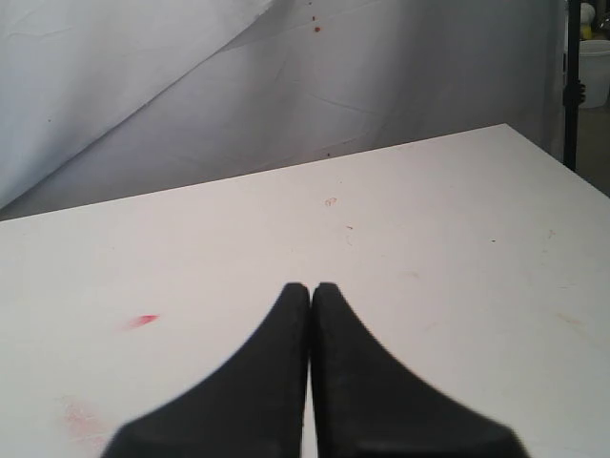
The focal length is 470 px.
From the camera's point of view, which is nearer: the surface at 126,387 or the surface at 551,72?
Comparing the surface at 126,387 and the surface at 551,72, the smaller distance from the camera belongs to the surface at 126,387.

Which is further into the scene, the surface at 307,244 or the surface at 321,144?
Measured from the camera, the farther of the surface at 307,244 and the surface at 321,144 is the surface at 321,144.

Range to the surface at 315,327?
The surface at 315,327 is at a depth of 0.098 m.

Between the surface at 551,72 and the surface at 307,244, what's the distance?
The segment joining the surface at 551,72 and the surface at 307,244 has a length of 0.718 m.

